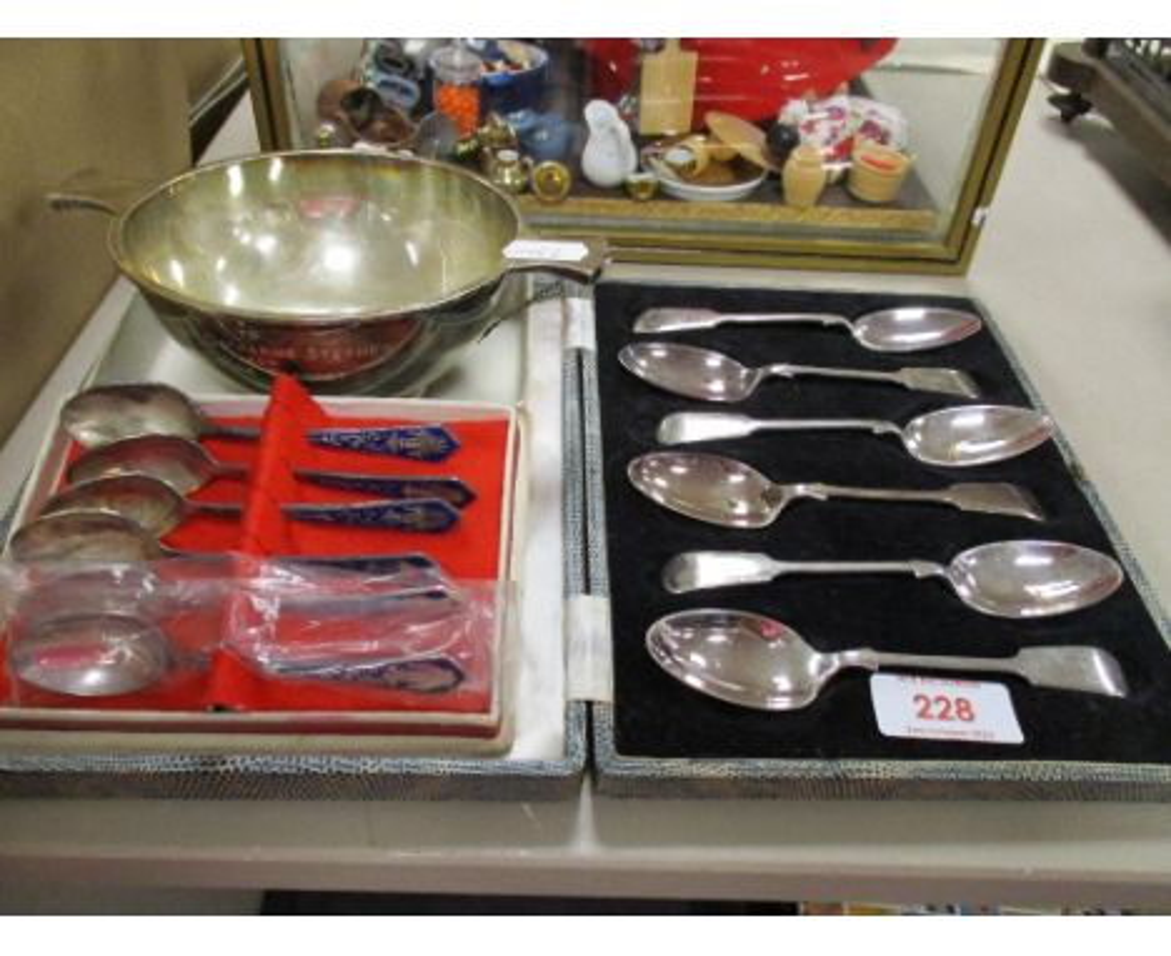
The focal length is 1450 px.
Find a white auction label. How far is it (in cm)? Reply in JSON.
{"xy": [944, 709], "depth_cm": 40.5}
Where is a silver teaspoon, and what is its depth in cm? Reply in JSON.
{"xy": [806, 674], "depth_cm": 41.1}
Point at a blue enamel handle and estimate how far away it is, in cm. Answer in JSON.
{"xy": [381, 674], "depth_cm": 38.9}
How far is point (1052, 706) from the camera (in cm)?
40.8
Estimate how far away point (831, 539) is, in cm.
45.8
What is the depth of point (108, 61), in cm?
54.5
